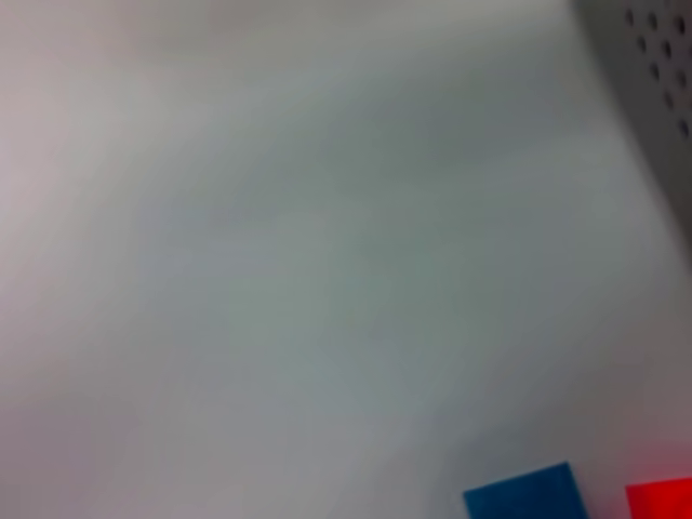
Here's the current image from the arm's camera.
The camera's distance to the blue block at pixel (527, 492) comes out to 188 mm.
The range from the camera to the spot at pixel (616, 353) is 209 mm.
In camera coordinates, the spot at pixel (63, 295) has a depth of 235 mm.
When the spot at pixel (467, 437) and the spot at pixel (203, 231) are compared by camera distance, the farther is the spot at pixel (203, 231).
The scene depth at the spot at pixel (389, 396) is 211 mm.
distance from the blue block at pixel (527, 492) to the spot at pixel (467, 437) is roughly 24 mm
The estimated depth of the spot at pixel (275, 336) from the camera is 222 mm.
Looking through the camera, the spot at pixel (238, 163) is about 246 mm away.
